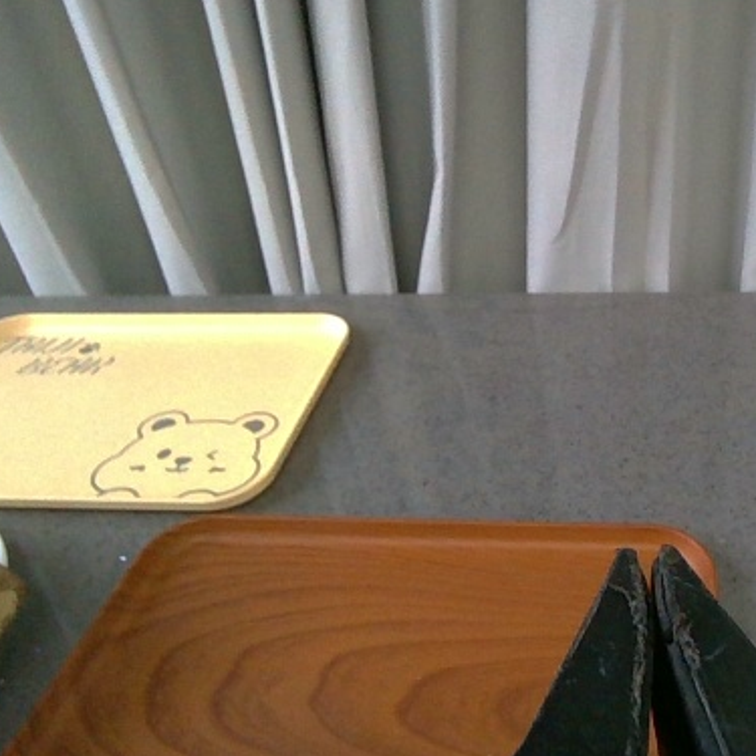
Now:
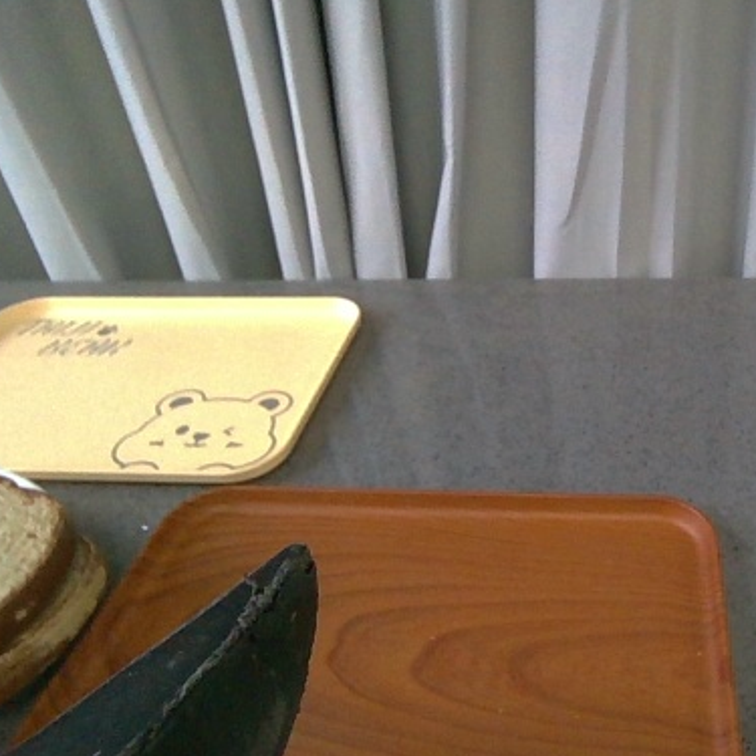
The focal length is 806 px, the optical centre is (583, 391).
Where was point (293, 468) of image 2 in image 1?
[278, 494]
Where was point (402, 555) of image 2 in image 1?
[388, 588]
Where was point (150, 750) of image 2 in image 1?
on the gripper
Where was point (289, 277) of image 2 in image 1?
[277, 291]
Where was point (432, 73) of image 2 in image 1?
[422, 84]
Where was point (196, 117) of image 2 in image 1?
[181, 129]
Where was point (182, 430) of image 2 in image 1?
[164, 454]
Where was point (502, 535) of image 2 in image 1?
[493, 566]
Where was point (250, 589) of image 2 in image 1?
on the gripper
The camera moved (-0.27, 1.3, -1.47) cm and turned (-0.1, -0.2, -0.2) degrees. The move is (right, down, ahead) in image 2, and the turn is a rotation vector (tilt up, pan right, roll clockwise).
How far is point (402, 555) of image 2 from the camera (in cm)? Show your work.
In image 1: (388, 588)
Lens distortion: small
With the camera's turn undone = (388, 588) rotated by (0.1, 0.2, 0.2) degrees = (390, 586)
Disparity in y = 586 - 555 = 31 px
Pixels from centre = 586 - 391 = 195 px
Depth = (focal length * move down - pixels from centre * move ahead) / disparity = (806 * 1.3 - 195 * (-1.47)) / 31 = (1047.8 - (-286.65)) / 31 = 1334.45 / 31 = 43.0 cm
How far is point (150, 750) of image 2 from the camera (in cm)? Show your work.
In image 1: it moves with the camera, so can't triangulate
Estimated depth ≈ 6.6 cm
